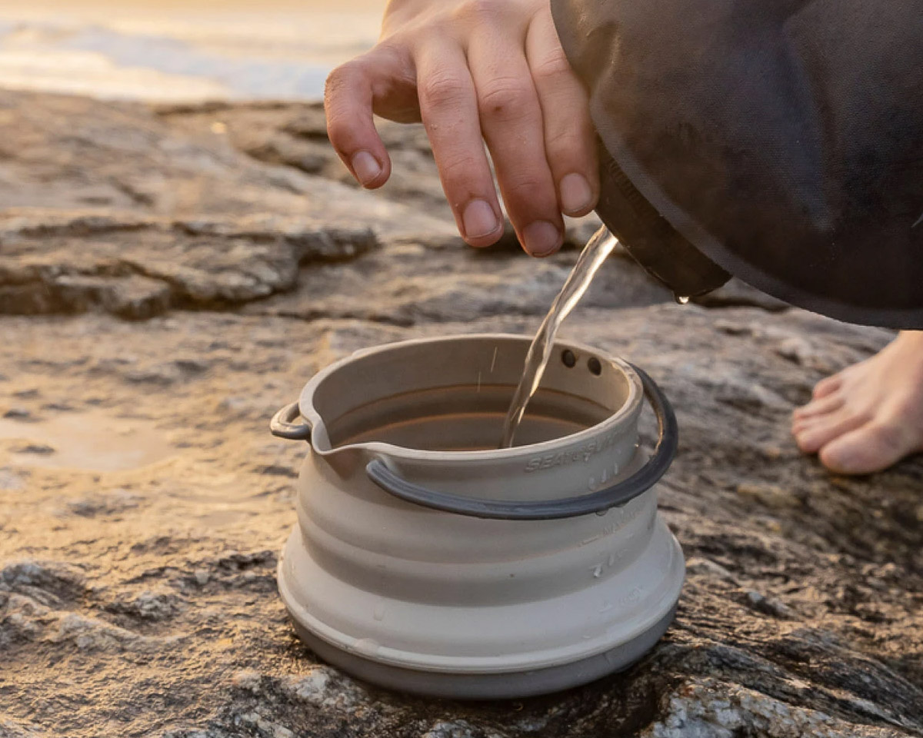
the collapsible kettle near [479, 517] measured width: 15 centimetres
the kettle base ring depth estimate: 54 centimetres
